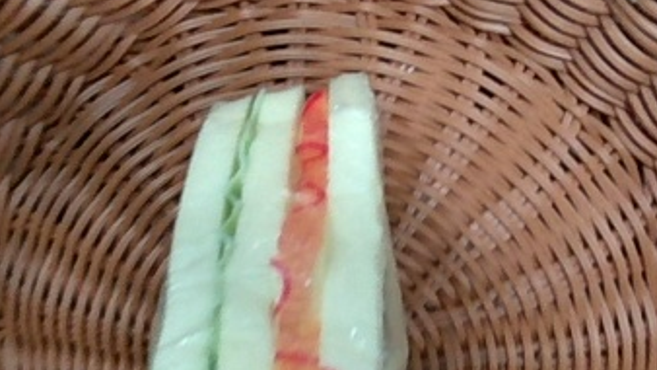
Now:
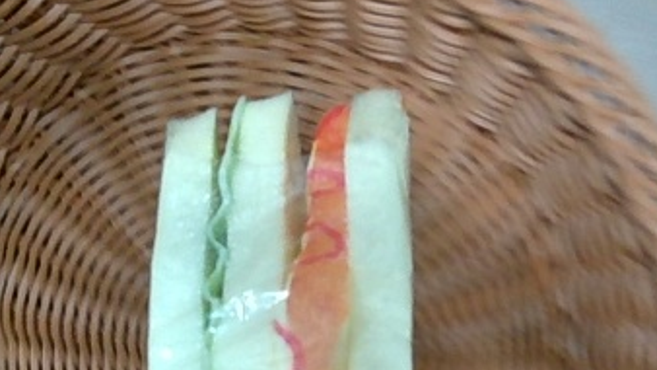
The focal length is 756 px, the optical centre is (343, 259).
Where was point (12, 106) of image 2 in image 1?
[53, 73]
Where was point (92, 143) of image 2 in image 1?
[143, 119]
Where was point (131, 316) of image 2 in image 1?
hidden
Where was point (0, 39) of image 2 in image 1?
out of view
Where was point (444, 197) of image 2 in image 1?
[549, 191]
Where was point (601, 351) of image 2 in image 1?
out of view
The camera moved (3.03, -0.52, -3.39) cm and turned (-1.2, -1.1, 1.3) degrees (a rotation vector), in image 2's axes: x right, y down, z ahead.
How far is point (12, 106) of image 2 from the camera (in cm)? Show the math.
Match in image 1: (53, 73)
Lens distortion: small
With the camera's turn undone = (53, 73) rotated by (1.2, 1.1, -1.3) degrees = (64, 64)
Disparity in x = 64 - 12 = 52 px
Pixels from centre = 64 - 343 = -279 px
Depth = (focal length × move right - pixels from centre × move ahead) / disparity = (756 × 3.03 - (-279) × (-3.39)) / 52 = (2290.68 - 945.81) / 52 = 1344.87 / 52 = 25.9 cm
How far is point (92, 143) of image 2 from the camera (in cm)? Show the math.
Match in image 1: (143, 119)
Lens distortion: small
With the camera's turn undone = (143, 119) rotated by (1.2, 1.1, -1.3) degrees = (154, 108)
Disparity in x = 154 - 92 = 62 px
Pixels from centre = 154 - 343 = -189 px
Depth = (focal length × move right - pixels from centre × move ahead) / disparity = (756 × 3.03 - (-189) × (-3.39)) / 62 = (2290.68 - 640.71) / 62 = 1649.97 / 62 = 26.6 cm
